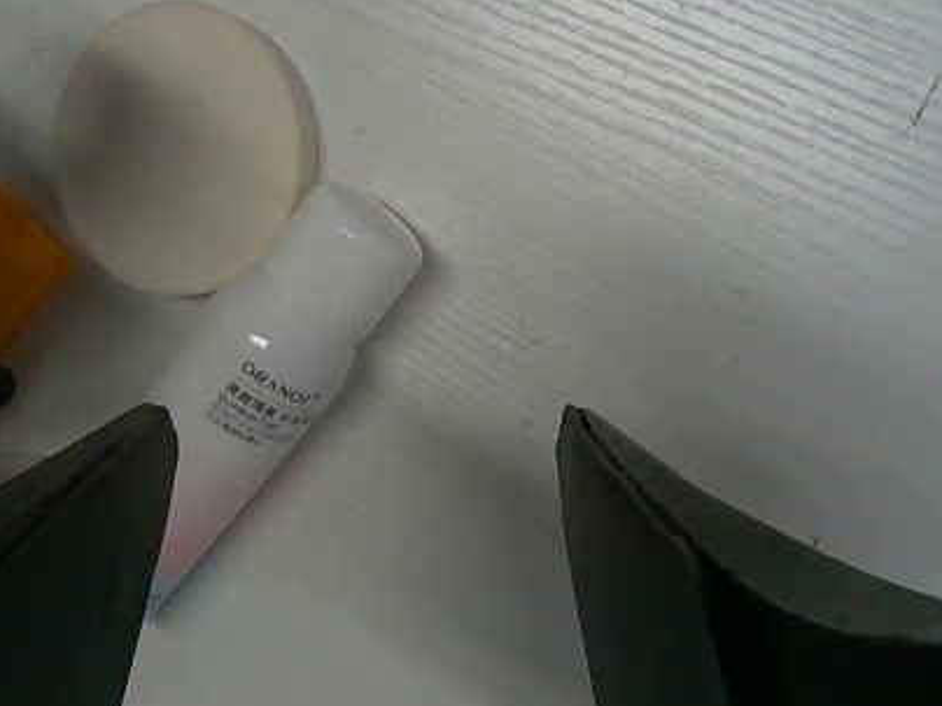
### Treated as a south-up map, would the white tube lie to the south of the puff?
no

### Would shoving the puff rightward bring it closer to the middle of the picture?
yes

### Scanning the camera image from right to left, does the puff show up earlier than the gripper?
no

### After turning the picture upside down, would the puff end up nearer the bottom edge than the white tube?
yes

